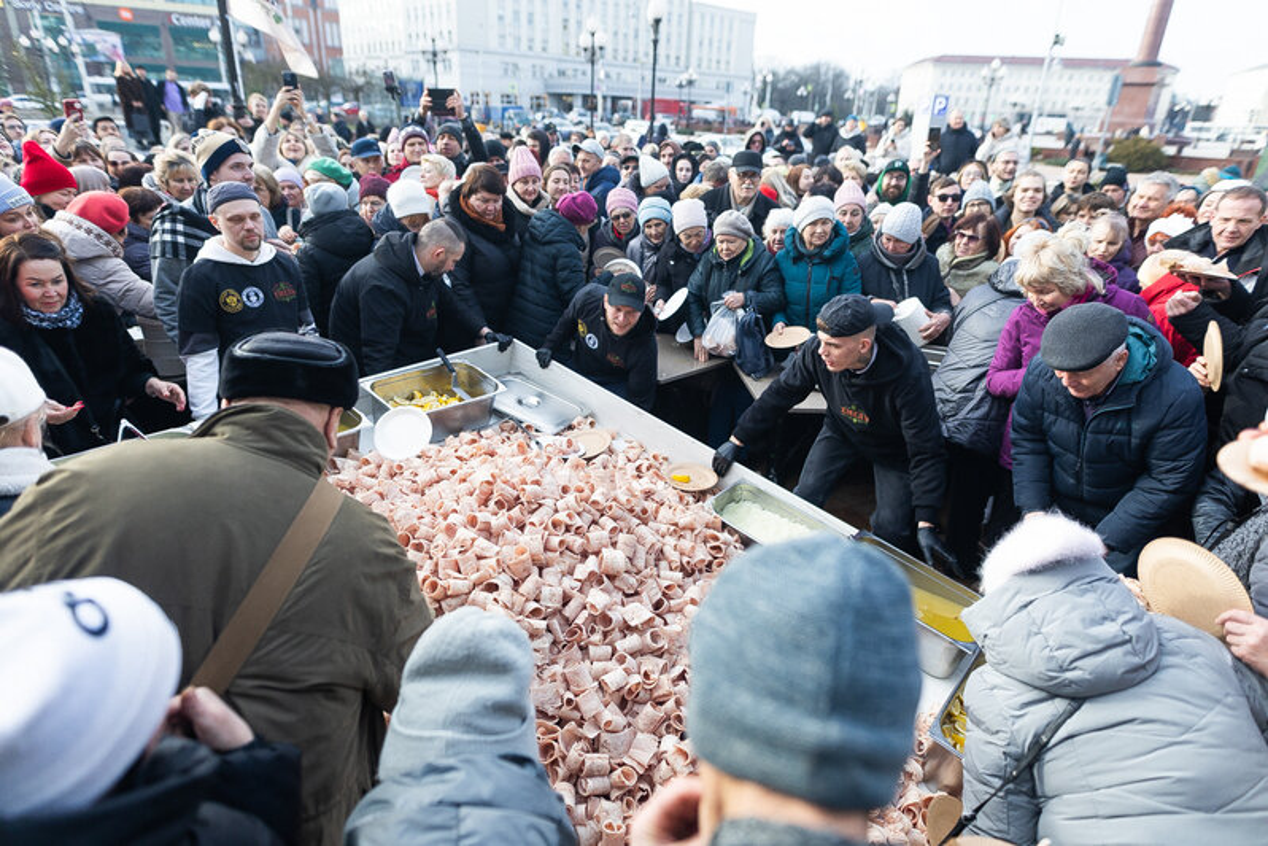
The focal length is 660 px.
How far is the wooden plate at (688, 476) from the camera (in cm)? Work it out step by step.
Edge pixels: (666, 477), (718, 477)
Real span ≈ 26.5 cm
Apparent span = 718 - 666 = 52 px
Distance = focal length × real span / apparent span = 660 × 26.5 / 52 = 336.3 cm
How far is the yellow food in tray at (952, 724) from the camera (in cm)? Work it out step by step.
Edge pixels: (958, 693), (958, 755)
Real span ≈ 21.3 cm
Apparent span = 755 - 693 = 62 px
Distance = focal length × real span / apparent span = 660 × 21.3 / 62 = 226.7 cm
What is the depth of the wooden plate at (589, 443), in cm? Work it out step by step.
Edge pixels: (570, 437), (613, 437)
Real span ≈ 23.0 cm
Apparent span = 613 - 570 = 43 px
Distance = focal length × real span / apparent span = 660 × 23.0 / 43 = 353.0 cm
